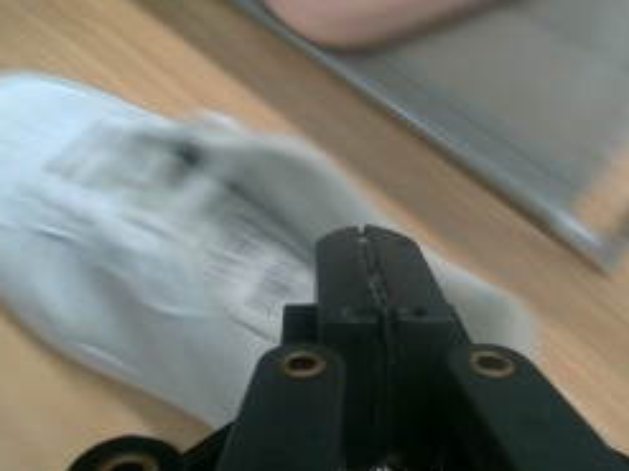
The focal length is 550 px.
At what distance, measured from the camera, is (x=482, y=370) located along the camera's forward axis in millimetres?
71

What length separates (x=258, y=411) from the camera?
0.210 feet

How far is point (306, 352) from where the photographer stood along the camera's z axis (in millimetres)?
76

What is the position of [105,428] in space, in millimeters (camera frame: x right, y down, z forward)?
(-86, 80, 226)

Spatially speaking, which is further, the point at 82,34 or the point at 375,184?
the point at 82,34

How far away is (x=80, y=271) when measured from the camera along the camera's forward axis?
226 millimetres

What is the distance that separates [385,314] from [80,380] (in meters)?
0.197

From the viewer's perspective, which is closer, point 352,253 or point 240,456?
point 240,456

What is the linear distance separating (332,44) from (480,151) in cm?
10.7

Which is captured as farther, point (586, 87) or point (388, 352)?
point (586, 87)

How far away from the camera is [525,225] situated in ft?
0.918

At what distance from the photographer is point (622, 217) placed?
285 millimetres

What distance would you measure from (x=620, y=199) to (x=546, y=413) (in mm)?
266

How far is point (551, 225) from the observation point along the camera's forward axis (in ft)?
0.897

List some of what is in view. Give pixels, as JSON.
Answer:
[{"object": "blurred sneaker", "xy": [108, 227]}]

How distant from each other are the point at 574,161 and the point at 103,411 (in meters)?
0.264

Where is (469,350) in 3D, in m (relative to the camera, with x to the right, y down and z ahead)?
(0.021, 0.016, 0.076)

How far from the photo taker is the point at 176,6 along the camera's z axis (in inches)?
14.30
